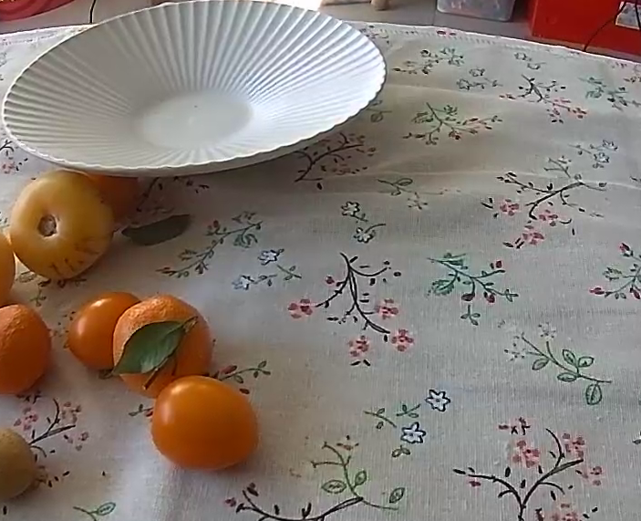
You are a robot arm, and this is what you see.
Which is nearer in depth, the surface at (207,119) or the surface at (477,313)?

The surface at (477,313).

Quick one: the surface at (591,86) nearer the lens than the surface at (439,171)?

Nope.

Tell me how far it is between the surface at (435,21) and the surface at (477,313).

Roughly 41.2 inches.

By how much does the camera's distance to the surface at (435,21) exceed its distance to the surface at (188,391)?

Roughly 38.6 inches.

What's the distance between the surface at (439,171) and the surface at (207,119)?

Roughly 5.4 inches.

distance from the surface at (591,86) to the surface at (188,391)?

Roughly 13.5 inches.

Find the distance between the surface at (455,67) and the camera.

Roughly 17.3 inches.

